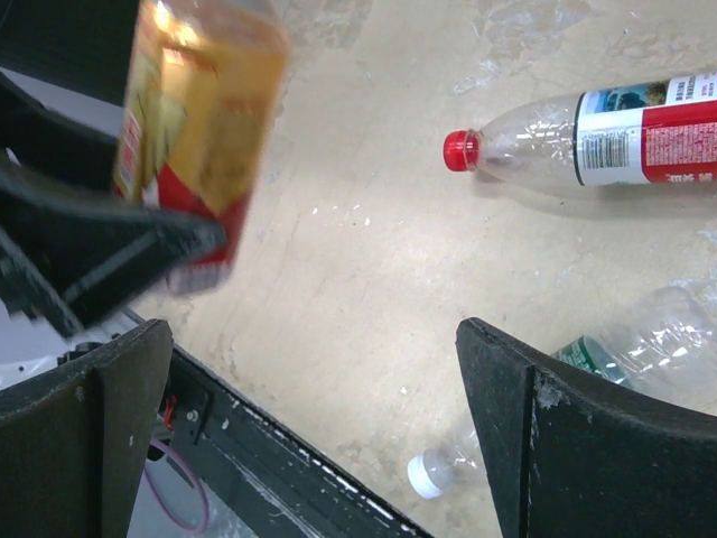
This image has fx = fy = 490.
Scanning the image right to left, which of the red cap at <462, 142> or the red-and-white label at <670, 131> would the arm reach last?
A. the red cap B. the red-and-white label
A.
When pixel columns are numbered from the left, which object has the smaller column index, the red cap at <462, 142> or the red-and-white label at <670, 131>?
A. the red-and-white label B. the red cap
B.
